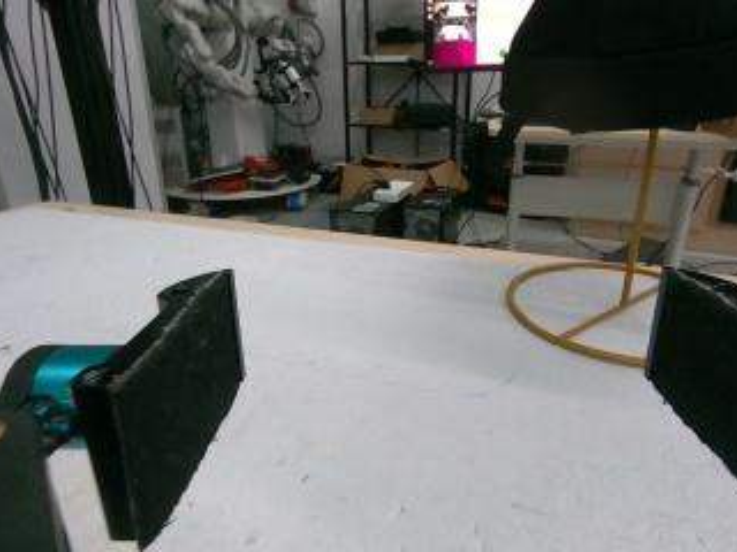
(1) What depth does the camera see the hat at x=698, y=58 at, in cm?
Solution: 21.4 centimetres from the camera.
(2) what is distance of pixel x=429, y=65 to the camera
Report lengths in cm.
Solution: Somewhere near 166.8 centimetres.
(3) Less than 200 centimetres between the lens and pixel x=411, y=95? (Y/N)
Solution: N
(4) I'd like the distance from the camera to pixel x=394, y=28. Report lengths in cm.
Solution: It's roughly 303.9 centimetres from the lens.
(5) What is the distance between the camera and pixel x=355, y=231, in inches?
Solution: I'd estimate 65.4 inches.
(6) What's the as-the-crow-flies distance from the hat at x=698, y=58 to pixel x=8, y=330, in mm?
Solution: It comes to 420 millimetres.
